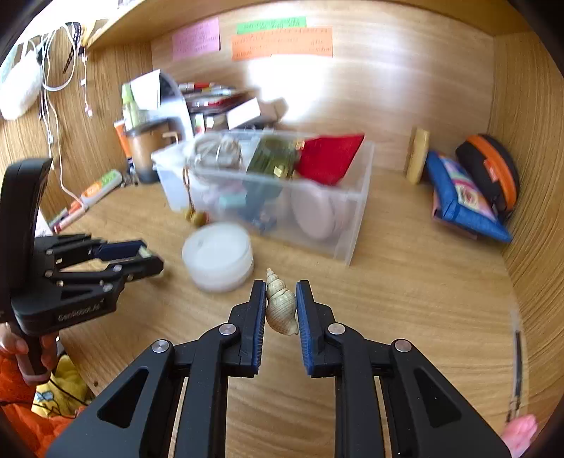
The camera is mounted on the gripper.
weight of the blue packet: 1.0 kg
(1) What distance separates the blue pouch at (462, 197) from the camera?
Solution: 0.194 m
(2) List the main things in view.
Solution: Shell, black gripper, white round container, clear bin, blue packet, markers, paper notes
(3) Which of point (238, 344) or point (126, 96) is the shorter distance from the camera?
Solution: point (238, 344)
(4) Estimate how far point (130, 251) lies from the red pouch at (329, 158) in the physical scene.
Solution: 0.219 m
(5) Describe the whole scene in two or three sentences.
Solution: A black gripper holds a cream spiral shell above a wooden surface with wood-look panels around it. Behind it are a white round container and a clear bin filled with assorted items, with a blue packet off to the right. Another black robotic device reaches in from the left, and paper notes are stuck on the back panel.
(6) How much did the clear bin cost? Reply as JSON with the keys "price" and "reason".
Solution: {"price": null, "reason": "The photo does not show what the bin cost, so I can't tell."}
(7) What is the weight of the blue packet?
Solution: The blue packet weighs 1.0 kg.
